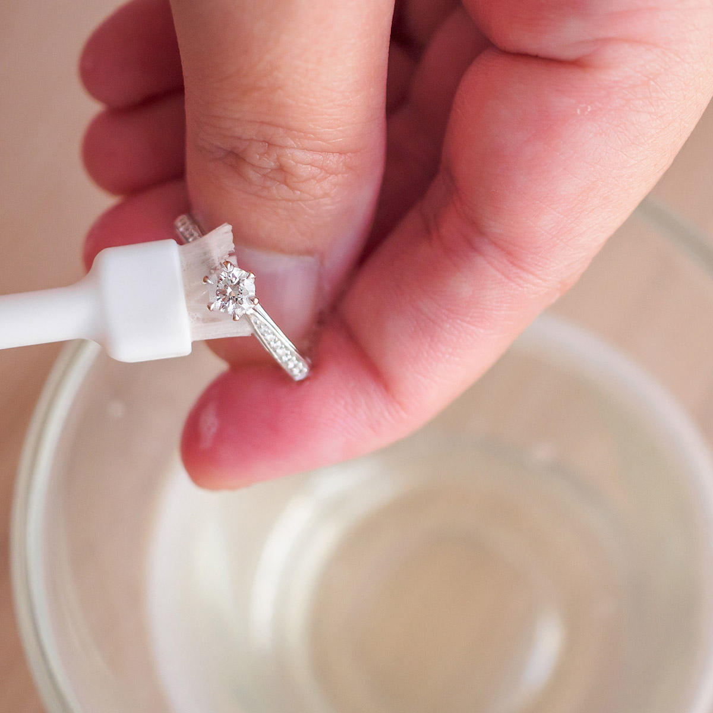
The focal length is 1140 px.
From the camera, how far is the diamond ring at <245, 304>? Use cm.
10.8 centimeters
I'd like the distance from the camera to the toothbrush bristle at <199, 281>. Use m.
0.107 meters
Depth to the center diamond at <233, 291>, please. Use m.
0.107 meters
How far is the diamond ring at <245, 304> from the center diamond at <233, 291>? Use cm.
0.2 centimeters
